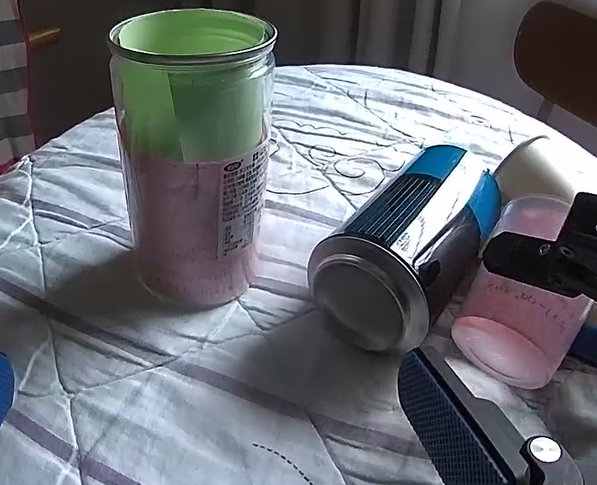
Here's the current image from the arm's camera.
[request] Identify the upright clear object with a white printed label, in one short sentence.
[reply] It is a clear container, like a jar or a can, with coloured cups inside.
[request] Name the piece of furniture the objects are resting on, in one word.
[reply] Table
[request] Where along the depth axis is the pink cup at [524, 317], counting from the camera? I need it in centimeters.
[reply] 17.4
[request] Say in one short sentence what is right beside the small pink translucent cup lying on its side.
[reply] A silver and blue can is lying next to it.
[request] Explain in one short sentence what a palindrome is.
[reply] A palindrome is a word or phrase that reads the same forwards and backwards.
